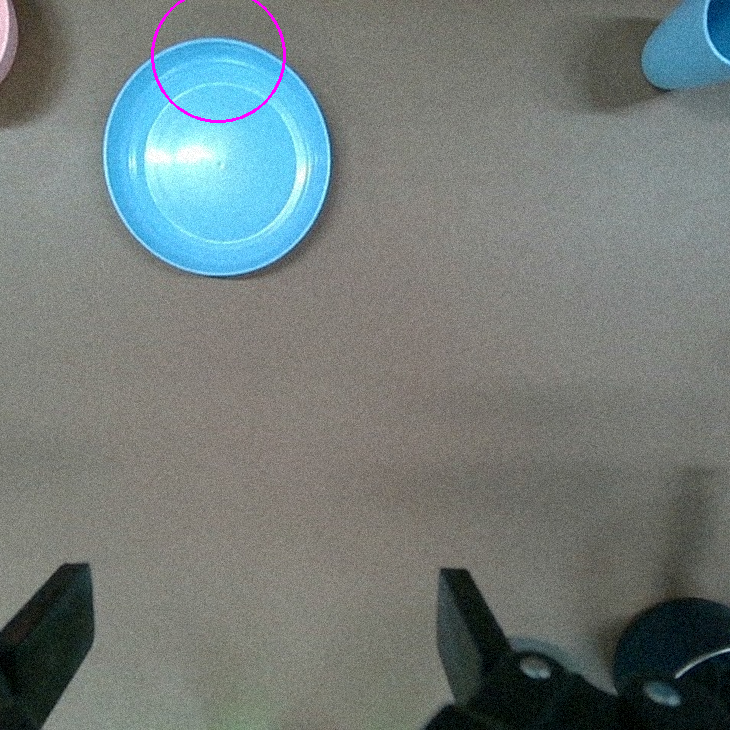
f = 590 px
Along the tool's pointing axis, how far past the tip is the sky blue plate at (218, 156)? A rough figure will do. 39 centimeters.
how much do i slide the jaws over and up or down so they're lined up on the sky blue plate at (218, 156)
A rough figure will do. 7 centimeters to the left; 21 centimeters up.
